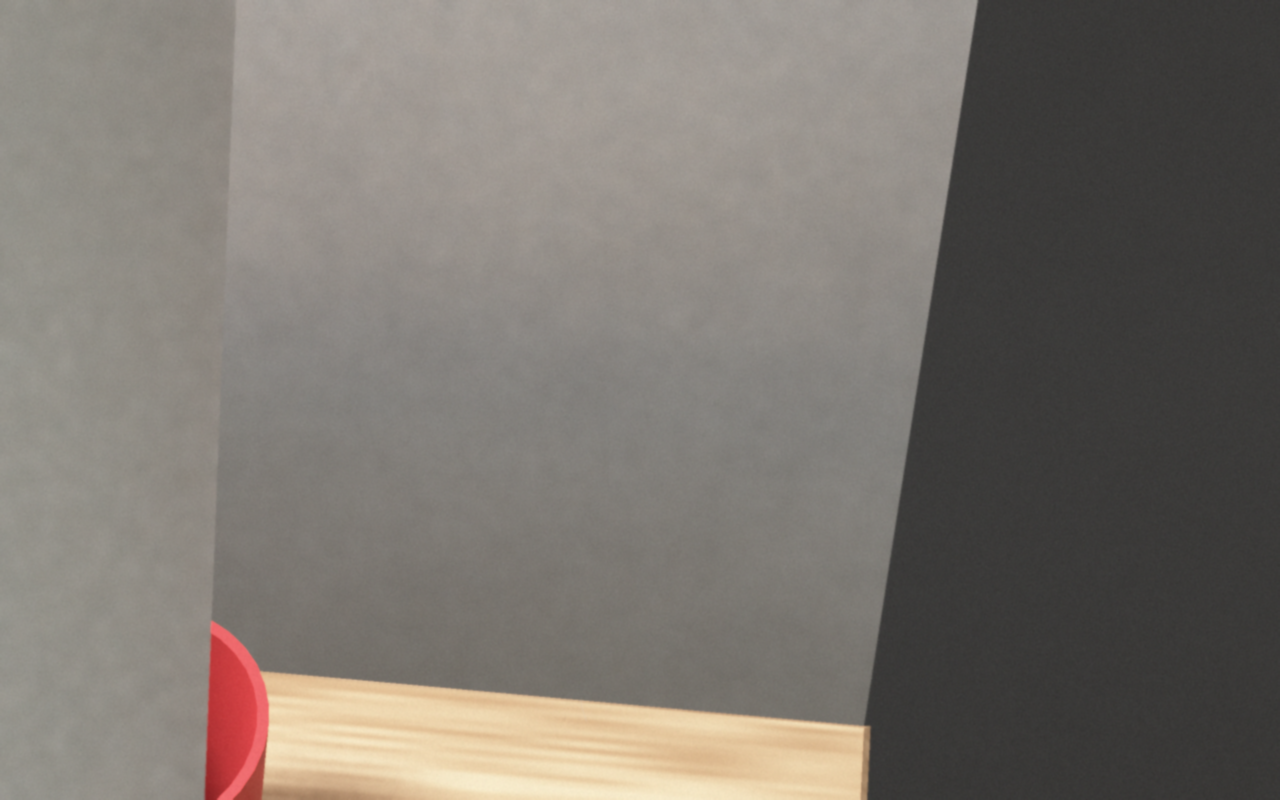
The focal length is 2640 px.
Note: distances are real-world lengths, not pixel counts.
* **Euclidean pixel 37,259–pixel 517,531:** 69.9 cm.
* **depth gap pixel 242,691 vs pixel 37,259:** 45.1 cm.
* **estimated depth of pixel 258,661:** 101.8 cm.
